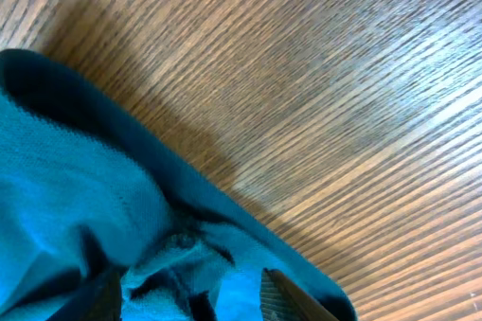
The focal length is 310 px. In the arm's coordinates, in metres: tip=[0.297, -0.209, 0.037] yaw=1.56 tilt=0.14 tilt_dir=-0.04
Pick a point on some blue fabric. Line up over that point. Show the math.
Blue fabric: at (64, 199)
Going straight down, the gripper lands at: (198, 199)
Offset right in the image ≈ -0.053 m
Offset up in the image ≈ 0.005 m
Image right, in the arm's axes = (cos(yaw), sin(yaw)) = (cos(1.56), sin(1.56)) = (0.011, 1.000)
Image up, in the arm's axes = (-sin(yaw), cos(yaw)) = (-1.000, 0.011)
Move = offset right × image right + offset up × image up = -0.053 × (0.011, 1.000) + 0.005 × (-1.000, 0.011) = (-0.006, -0.053) m
New position = tip + move = (0.297, -0.209) + (-0.006, -0.053) = (0.291, -0.262) m
Distance to move = √((-0.006)² + (-0.053)²) = 0.053 m
Lined up before moving (within 0.02 m)? 0.053 ≥ 0.02, so no
